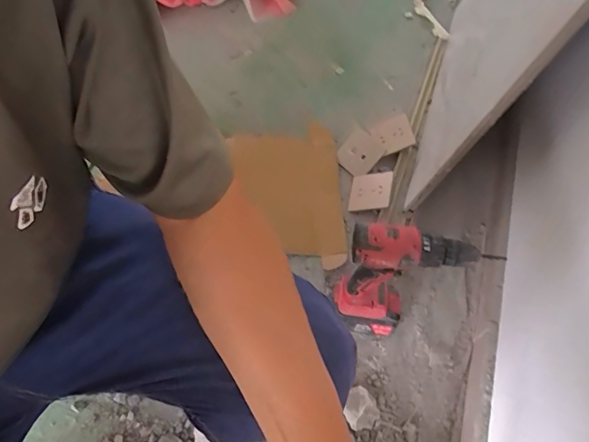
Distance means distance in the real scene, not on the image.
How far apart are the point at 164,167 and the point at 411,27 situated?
3.706 ft

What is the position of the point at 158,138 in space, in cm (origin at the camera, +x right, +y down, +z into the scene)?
(-9.0, -5.5, 27.9)

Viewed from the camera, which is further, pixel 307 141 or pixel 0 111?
pixel 307 141

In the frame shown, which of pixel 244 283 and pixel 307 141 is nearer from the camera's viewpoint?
pixel 244 283

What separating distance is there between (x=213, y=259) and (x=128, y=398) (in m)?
0.49

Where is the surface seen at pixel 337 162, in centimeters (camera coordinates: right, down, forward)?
(9.4, -12.9, 92.0)

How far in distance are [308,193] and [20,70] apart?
28.14 inches

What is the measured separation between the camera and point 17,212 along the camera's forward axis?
0.24 metres

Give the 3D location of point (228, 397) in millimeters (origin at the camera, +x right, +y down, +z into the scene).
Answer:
(-57, 152, 362)

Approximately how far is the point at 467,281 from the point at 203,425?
571 mm

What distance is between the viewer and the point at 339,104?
1.02 metres

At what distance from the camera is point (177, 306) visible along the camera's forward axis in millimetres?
372

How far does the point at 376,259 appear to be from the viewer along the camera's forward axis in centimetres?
55.3

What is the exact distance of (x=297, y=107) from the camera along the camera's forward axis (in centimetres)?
102.2

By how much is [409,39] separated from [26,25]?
3.804 ft

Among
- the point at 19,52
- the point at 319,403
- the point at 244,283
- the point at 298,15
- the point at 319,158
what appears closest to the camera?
the point at 19,52

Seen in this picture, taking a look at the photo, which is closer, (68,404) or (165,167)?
(165,167)

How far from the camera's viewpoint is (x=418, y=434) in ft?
2.08

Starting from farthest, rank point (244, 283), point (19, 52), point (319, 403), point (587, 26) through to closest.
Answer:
1. point (587, 26)
2. point (244, 283)
3. point (319, 403)
4. point (19, 52)

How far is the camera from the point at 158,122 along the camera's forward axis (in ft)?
0.90

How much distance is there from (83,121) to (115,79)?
3.2cm

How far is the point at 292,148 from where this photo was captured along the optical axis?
967 millimetres

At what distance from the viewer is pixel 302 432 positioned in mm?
272
